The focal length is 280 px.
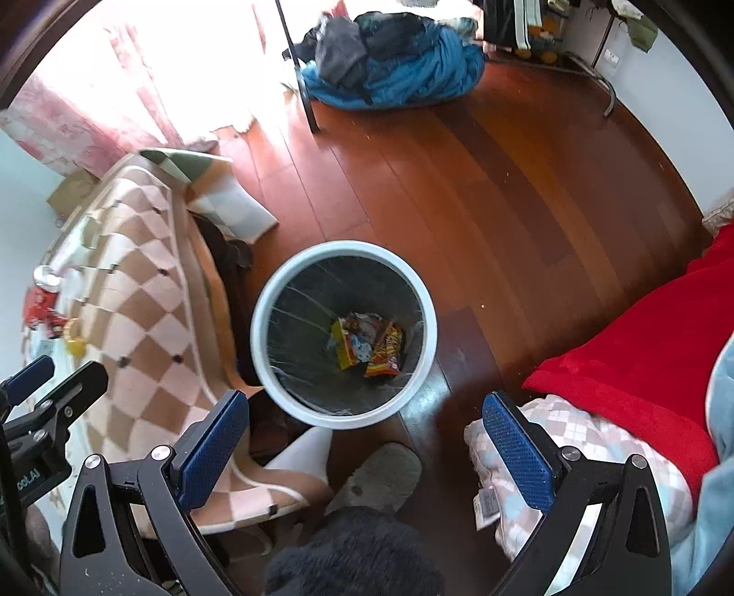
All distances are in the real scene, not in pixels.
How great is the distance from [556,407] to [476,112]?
945 millimetres

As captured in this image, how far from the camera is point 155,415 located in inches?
8.46

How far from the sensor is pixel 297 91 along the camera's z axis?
86.7 centimetres

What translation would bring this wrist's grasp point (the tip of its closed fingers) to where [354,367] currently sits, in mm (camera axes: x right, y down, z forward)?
(-21, 77, 450)

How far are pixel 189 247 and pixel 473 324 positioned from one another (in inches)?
23.23

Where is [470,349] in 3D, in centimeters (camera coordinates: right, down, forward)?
(23.7, 8.0, 59.5)

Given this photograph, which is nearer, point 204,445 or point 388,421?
point 204,445

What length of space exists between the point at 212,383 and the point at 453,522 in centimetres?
60.1

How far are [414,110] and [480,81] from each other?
386 mm

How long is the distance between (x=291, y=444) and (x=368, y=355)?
0.236 m

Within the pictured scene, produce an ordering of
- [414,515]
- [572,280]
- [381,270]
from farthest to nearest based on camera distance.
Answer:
1. [572,280]
2. [414,515]
3. [381,270]

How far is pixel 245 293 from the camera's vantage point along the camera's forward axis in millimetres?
690

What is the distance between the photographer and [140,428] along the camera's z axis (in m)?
0.198

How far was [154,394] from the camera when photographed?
0.225 metres

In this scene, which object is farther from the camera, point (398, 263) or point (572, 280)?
point (572, 280)

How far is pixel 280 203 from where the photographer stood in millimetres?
736

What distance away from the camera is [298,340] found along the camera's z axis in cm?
48.3

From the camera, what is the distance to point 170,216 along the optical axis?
1.204 feet

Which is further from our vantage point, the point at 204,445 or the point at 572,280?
the point at 572,280

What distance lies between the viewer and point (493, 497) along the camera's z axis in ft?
0.749

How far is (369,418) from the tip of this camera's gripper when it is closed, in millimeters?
221

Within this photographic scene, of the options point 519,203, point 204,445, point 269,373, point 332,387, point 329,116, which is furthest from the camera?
point 329,116

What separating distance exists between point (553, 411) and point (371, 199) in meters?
0.633

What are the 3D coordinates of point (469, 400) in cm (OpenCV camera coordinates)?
(23.1, 19.2, 57.2)

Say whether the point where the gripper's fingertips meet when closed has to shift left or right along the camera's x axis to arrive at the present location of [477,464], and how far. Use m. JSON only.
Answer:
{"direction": "right", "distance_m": 0.145}

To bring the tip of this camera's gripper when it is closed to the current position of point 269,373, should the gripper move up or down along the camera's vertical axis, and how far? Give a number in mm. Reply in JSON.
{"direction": "down", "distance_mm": 47}

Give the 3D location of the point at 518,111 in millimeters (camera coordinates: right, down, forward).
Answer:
(569, -743, 728)
